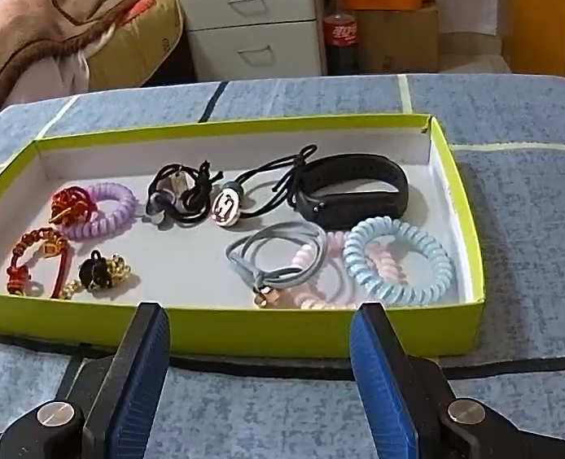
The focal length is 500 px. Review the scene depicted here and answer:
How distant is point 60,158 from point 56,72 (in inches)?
24.37

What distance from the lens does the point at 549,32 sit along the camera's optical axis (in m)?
1.009

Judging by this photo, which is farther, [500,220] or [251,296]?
[500,220]

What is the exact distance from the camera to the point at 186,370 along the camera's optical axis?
20.1 centimetres

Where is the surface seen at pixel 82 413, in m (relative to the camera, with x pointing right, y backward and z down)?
(-0.035, -0.079, 0.033)

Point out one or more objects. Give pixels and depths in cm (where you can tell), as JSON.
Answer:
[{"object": "black fitness band", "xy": [352, 190]}, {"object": "purple coil hair tie", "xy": [99, 208]}, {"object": "yellow-green shallow box", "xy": [227, 333], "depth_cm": 19.2}]

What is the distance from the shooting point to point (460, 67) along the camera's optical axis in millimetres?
1578

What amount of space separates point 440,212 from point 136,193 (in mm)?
185

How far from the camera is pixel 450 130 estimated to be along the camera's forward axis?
0.322 metres

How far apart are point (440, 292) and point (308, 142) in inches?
5.26

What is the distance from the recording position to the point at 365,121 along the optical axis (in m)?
0.291

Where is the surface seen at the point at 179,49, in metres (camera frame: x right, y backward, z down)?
(-0.309, -1.421, -0.542)

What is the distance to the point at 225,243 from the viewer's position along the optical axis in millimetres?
261

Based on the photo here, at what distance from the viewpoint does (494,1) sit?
153.9 cm

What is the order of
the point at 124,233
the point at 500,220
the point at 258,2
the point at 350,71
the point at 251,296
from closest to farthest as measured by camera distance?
the point at 251,296 → the point at 500,220 → the point at 124,233 → the point at 258,2 → the point at 350,71

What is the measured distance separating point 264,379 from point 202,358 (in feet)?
0.096

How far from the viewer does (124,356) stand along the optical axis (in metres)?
0.095

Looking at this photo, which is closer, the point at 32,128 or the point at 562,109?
the point at 562,109
